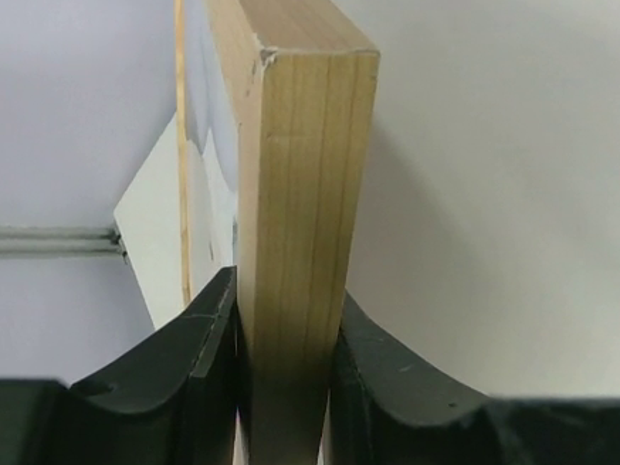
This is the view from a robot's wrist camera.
> For this image, determine the depth of the point at <244, 287>.
10.3 cm.
> For this image, determine the depth of the point at <361, 316>.
10.9 cm.
> For this image, determine the depth of the point at <46, 2>.
48.4 cm.
> For this image, determine the depth of the point at <311, 383>.
10.5 cm.
> For this image, determine the depth of the point at <613, 12>.
33.8 cm.
> For this image, determine the depth of the point at <217, 387>.
9.6 cm.
> What distance is the point at <446, 104> from the camera at?
Maybe 41.1 cm.
